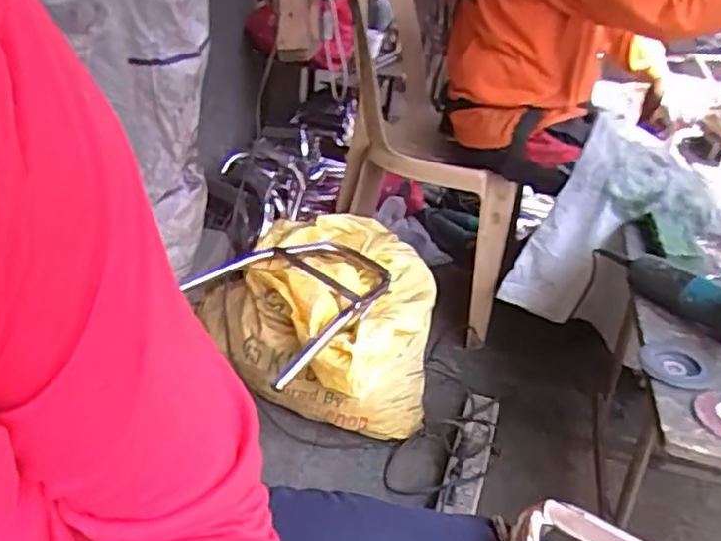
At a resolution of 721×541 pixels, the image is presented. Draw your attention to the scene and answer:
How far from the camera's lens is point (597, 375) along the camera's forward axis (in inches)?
55.27

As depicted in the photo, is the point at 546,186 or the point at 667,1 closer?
the point at 667,1

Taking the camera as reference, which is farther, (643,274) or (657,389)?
(643,274)

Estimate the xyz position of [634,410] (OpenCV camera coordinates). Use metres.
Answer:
(0.582, 0.299, 1.410)

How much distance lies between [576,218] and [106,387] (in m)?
1.213

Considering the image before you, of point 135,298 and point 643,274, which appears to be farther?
point 643,274

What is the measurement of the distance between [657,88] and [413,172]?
0.701 meters

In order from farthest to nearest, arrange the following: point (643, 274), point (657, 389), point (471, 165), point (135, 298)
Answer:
point (471, 165) > point (643, 274) > point (657, 389) > point (135, 298)

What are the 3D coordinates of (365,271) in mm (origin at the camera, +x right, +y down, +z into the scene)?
(10, 3, 1306)

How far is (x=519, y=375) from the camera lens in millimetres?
1463

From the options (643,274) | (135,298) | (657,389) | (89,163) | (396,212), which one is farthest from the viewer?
(396,212)

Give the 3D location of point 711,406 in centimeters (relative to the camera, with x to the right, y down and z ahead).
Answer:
(41.8, 16.3, 79.6)

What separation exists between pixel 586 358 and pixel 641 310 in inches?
16.85

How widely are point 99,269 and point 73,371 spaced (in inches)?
1.42

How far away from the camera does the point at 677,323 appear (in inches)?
38.44

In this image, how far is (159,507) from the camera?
0.274 m

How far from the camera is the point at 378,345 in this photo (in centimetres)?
112.3

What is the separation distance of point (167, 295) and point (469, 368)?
131.1 centimetres

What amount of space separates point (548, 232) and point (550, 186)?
92mm

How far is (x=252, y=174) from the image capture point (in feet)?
5.669

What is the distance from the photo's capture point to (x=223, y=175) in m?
1.707

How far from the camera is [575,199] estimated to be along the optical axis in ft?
4.179

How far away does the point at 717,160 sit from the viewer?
2.511 meters
